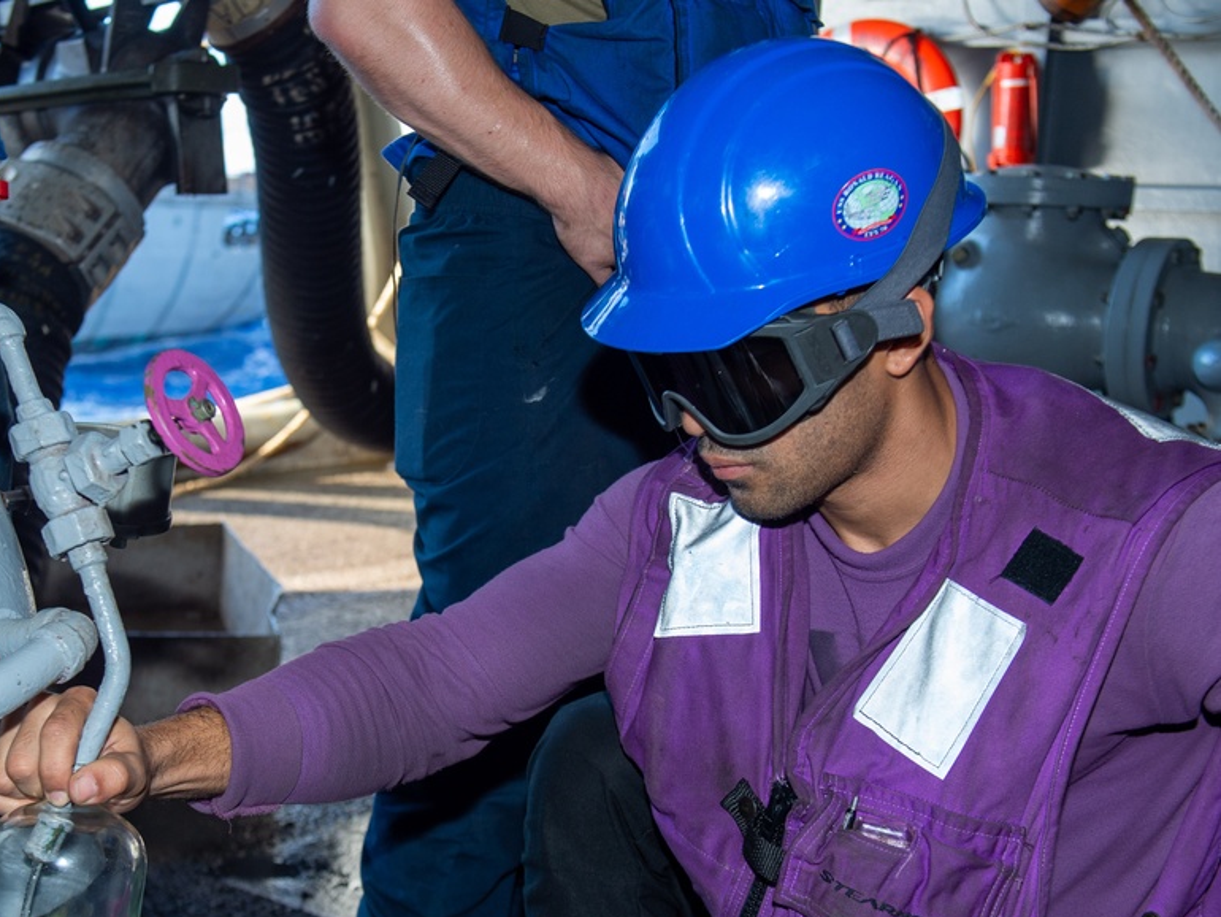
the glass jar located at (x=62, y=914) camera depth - 176.0 cm
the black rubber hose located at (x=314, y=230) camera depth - 366.3 cm
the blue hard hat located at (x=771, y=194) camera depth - 185.7 cm
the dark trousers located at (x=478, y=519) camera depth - 240.6 cm
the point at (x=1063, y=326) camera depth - 371.9 cm
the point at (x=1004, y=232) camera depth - 380.3 cm
